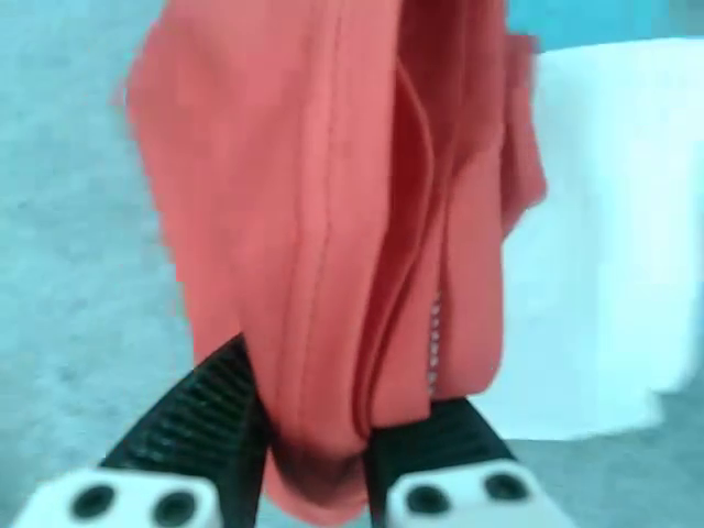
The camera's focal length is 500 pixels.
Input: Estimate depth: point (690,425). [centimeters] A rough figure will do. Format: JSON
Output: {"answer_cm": 25}
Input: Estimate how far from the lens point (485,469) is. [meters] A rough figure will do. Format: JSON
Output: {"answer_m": 0.08}
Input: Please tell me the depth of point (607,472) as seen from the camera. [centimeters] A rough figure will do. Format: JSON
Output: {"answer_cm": 26}
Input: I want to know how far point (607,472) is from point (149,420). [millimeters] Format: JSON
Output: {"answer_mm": 251}
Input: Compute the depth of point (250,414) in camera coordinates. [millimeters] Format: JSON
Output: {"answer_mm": 96}
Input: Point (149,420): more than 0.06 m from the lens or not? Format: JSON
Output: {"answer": true}
